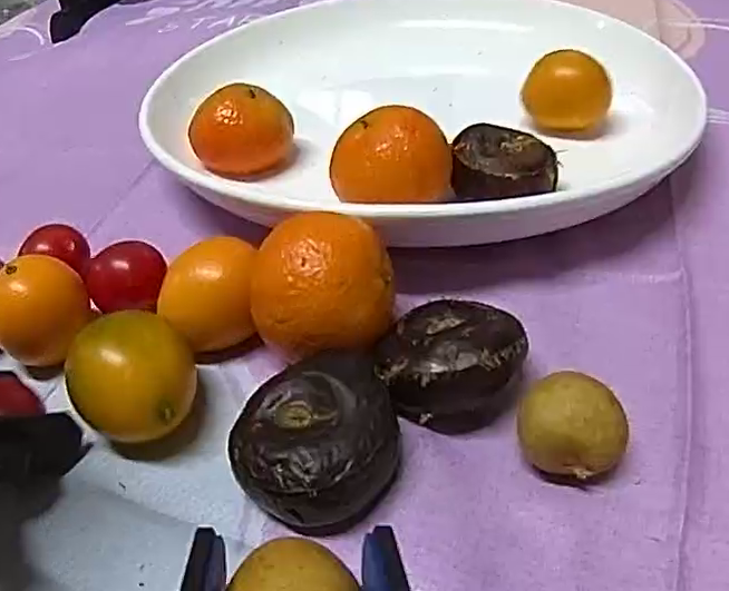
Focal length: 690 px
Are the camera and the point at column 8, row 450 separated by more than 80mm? Yes.
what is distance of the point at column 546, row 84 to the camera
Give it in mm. Around 279mm.
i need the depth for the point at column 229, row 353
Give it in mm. Around 217mm.
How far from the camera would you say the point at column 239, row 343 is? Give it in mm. Around 220mm.
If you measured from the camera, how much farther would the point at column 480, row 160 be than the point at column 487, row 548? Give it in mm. Around 86mm.
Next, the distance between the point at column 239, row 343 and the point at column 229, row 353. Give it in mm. Around 5mm.
